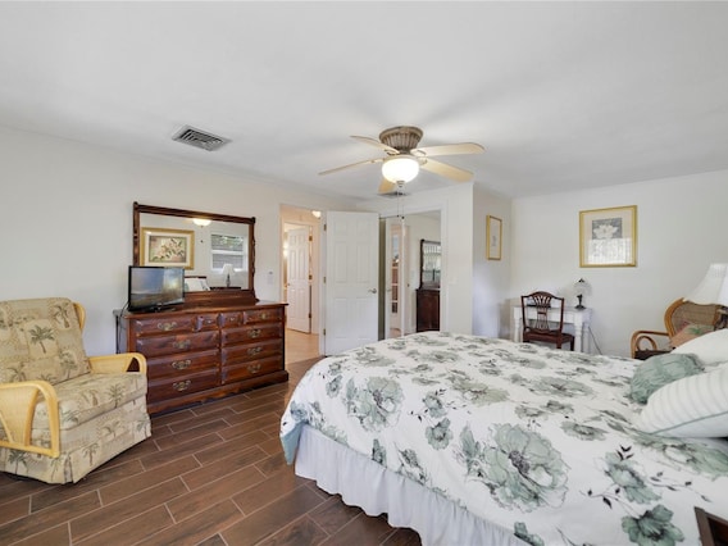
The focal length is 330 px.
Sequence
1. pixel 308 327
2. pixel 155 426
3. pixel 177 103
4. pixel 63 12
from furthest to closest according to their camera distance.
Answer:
pixel 308 327
pixel 155 426
pixel 177 103
pixel 63 12

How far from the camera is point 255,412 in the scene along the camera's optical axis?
2.87m

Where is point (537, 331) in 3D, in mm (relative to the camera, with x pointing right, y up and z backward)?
(2128, -722, -4218)

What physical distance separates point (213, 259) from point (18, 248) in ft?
4.98

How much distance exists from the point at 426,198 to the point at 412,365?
3.04m

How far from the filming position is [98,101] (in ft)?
6.72

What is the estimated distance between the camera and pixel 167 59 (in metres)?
1.66

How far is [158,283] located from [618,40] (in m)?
3.52

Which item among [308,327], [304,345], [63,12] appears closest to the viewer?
[63,12]

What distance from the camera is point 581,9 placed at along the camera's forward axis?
1401 mm

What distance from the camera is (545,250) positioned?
4.83 m

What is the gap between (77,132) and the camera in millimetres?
2500

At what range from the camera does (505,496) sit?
1.24m

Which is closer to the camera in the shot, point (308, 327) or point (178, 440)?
point (178, 440)

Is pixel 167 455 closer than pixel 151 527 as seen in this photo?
No

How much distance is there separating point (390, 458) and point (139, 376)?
1.90 metres

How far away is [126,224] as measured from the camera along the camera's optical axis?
117 inches

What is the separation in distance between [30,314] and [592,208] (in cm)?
588

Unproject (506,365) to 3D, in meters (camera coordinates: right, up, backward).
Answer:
(0.84, -0.55, -2.00)

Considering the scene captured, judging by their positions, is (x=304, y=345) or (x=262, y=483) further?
(x=304, y=345)

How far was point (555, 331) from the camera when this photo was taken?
425 centimetres

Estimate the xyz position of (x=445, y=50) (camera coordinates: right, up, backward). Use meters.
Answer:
(0.39, 1.08, -1.63)

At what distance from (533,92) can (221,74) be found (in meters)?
1.82
